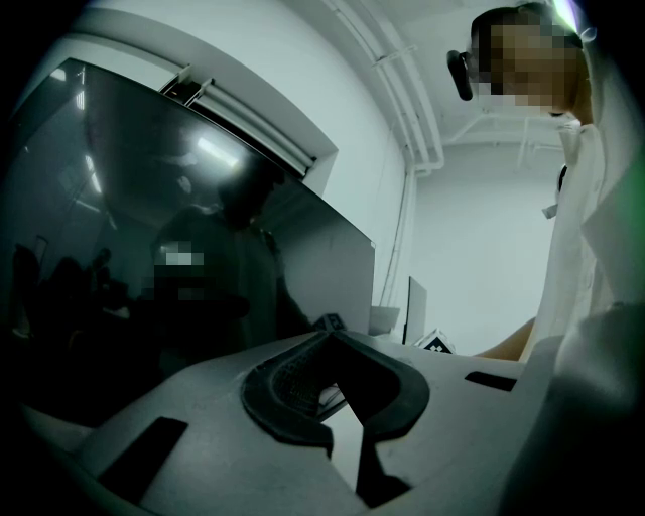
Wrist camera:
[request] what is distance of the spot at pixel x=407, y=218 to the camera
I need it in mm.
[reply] Somewhere near 1498 millimetres.
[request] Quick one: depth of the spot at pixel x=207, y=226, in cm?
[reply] It's about 10.8 centimetres away.
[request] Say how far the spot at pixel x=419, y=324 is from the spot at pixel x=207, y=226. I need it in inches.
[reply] It comes to 41.6 inches.
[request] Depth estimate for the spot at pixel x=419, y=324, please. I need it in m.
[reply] The spot at pixel x=419, y=324 sits about 0.803 metres away.
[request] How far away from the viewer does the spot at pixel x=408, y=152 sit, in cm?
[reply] Close to 152.8 centimetres.
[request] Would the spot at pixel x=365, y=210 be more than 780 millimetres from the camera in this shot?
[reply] yes
